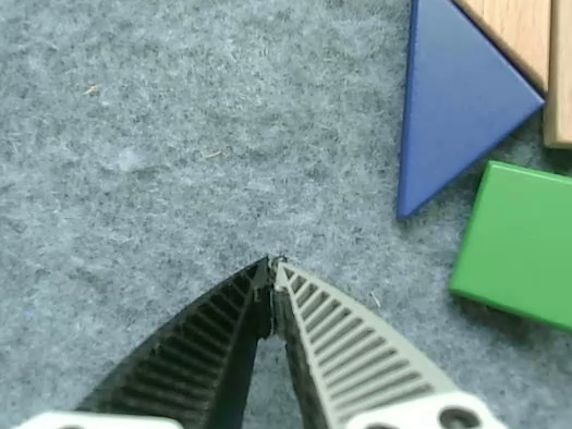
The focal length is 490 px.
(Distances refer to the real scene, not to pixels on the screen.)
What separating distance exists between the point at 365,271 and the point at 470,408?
2.31 inches

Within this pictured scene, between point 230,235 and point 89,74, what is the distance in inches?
2.46

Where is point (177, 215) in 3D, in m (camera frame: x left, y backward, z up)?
(0.030, -0.138, 0.000)

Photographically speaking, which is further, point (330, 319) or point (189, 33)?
point (189, 33)

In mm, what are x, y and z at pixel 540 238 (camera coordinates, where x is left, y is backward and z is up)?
(-60, -115, -6)

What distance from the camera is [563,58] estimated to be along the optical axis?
120mm

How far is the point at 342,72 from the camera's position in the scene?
13.5 cm

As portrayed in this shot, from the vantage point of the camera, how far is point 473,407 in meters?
0.07

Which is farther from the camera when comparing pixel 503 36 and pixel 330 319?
pixel 503 36

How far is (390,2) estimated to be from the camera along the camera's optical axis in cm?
13.4

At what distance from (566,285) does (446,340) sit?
0.105ft

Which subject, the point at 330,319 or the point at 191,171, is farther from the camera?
the point at 191,171

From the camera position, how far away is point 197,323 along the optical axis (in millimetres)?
104

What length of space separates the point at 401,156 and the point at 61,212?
0.10 metres

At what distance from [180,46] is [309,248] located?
0.07 metres

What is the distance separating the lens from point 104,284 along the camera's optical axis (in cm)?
14.0

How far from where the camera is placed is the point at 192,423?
8.0 centimetres

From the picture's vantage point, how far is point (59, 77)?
5.67 inches

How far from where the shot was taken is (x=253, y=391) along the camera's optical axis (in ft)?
0.44

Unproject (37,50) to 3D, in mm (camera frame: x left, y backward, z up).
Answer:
(73, -145, 48)

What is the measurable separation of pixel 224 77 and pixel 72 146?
0.158 ft
